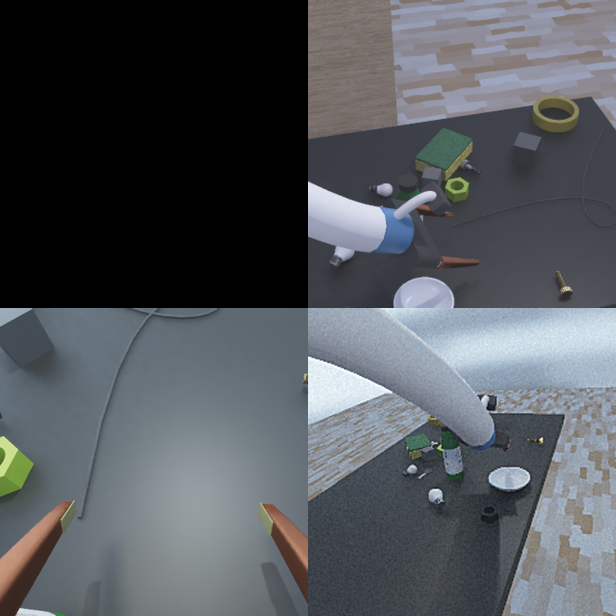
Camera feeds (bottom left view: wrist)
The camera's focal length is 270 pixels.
The in-plane displacement between the gripper axis and the cube at column 18, row 333 amounts to 150 millimetres to the left and 91 millimetres up.
Measured from the camera, the cube at column 18, row 333 is 270 millimetres away.
